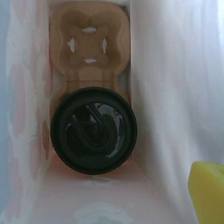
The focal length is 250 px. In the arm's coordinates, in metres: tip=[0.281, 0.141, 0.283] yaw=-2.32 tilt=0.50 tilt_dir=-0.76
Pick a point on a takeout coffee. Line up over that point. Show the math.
Takeout coffee: at (93, 130)
Where the gripper would land: (82, 124)
Offset right in the image ≈ 0.011 m
Offset up in the image ≈ -0.006 m
Image right, in the arm's axes = (cos(yaw), sin(yaw)) = (cos(-2.32), sin(-2.32)) = (-0.681, -0.732)
Image up, in the arm's axes = (-sin(yaw), cos(yaw)) = (0.732, -0.681)
Move = offset right × image right + offset up × image up = 0.011 × (-0.681, -0.732) + (-0.006) × (0.732, -0.681) = (-0.012, -0.004) m
Target = tip + move = (0.281, 0.141) + (-0.012, -0.004) = (0.269, 0.137) m
Length of the move = √((-0.012)² + (-0.004)²) = 0.013 m
Already lined up (within 0.02 m)? 0.013 < 0.02, so yes
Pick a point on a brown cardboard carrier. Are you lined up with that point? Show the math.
Brown cardboard carrier: at (90, 42)
Where the gripper would land: (82, 124)
Offset right in the image ≈ 0.012 m
Offset up in the image ≈ 0.106 m
Image right, in the arm's axes = (cos(yaw), sin(yaw)) = (cos(-2.32), sin(-2.32)) = (-0.681, -0.732)
Image up, in the arm's axes = (-sin(yaw), cos(yaw)) = (0.732, -0.681)
Move = offset right × image right + offset up × image up = 0.012 × (-0.681, -0.732) + 0.106 × (0.732, -0.681) = (0.069, -0.081) m
Target = tip + move = (0.281, 0.141) + (0.069, -0.081) = (0.350, 0.060) m
Length of the move = √(0.069² + (-0.081)²) = 0.106 m
Lined up (within 0.02 m)? 0.106 ≥ 0.02, so no
